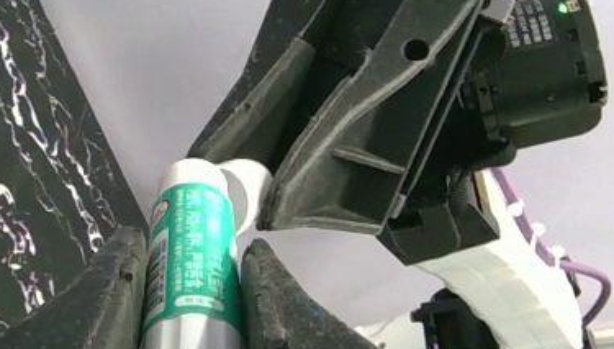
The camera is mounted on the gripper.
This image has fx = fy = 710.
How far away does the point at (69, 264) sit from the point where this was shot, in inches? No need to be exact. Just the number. 28
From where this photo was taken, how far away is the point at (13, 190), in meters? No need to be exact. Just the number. 0.65
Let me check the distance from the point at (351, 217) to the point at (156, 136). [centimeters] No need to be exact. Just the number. 67
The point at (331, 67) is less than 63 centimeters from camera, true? yes
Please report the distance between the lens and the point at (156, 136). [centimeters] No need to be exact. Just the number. 88
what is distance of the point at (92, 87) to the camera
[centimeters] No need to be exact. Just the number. 84
